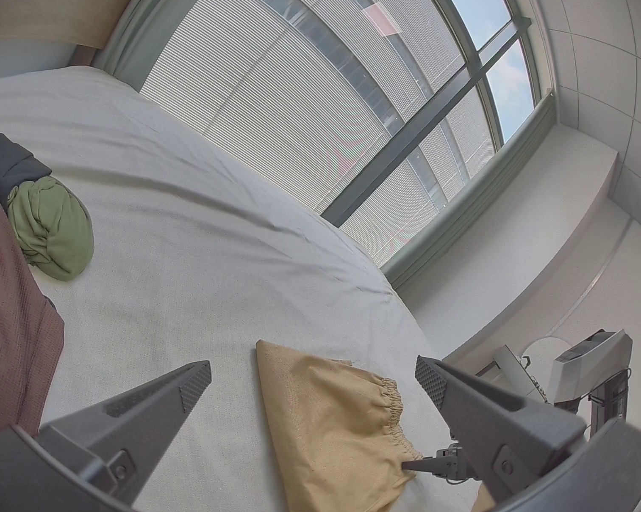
Query: The spot at (273, 219) and the spot at (439, 301): which one is nearer to the camera?
Result: the spot at (273, 219)
Query: The spot at (367, 299) and the spot at (392, 123): which one is nearer to the camera?
Result: the spot at (367, 299)
Query: The spot at (497, 298) and the spot at (236, 224): which one is nearer to the camera?
Result: the spot at (236, 224)
Query: Compute the depth of the spot at (399, 65) in camera coordinates. Give it in millimetres.
Result: approx. 1041 mm
Query: Judging from the image, how far is the spot at (236, 224) from the spot at (392, 123) (millimetres)?
Result: approx. 1324 mm
